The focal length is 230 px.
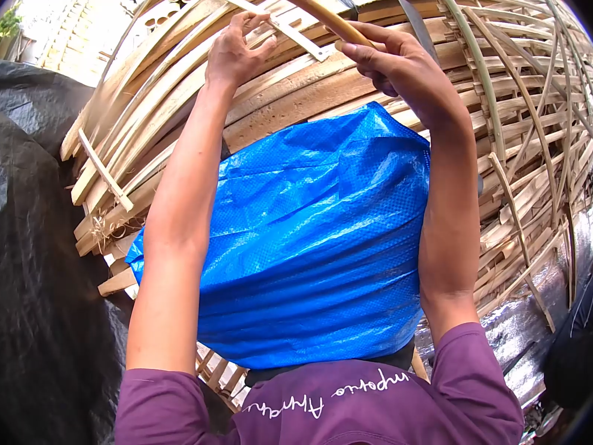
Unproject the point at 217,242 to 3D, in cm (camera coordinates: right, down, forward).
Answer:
(-12.3, 3.2, 34.1)

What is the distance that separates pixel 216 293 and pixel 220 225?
10.4 centimetres

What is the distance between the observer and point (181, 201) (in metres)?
0.21

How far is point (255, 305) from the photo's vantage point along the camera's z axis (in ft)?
1.06

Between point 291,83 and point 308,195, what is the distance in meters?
0.19

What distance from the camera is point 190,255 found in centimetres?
21.3

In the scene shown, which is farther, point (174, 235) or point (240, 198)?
point (240, 198)

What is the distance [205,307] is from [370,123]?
0.38m

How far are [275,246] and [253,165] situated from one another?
0.14 m

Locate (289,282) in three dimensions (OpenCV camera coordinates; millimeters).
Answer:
(-9, 79, 295)

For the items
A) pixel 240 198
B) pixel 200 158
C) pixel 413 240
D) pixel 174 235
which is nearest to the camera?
pixel 174 235

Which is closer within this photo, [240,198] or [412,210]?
[412,210]

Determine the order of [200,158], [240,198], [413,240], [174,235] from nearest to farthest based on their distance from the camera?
1. [174,235]
2. [200,158]
3. [413,240]
4. [240,198]

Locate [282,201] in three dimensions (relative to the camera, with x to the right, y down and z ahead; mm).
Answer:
(-20, -30, 332)

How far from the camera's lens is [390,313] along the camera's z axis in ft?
1.03

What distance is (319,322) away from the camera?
332 mm

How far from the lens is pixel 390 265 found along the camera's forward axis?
27.8cm

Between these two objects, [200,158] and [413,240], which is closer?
[200,158]

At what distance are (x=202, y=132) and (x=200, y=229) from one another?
113 millimetres

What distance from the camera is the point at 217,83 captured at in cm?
25.6

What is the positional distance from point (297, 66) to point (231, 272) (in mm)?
306

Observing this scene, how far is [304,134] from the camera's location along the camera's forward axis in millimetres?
321

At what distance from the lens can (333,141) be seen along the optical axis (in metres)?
0.32
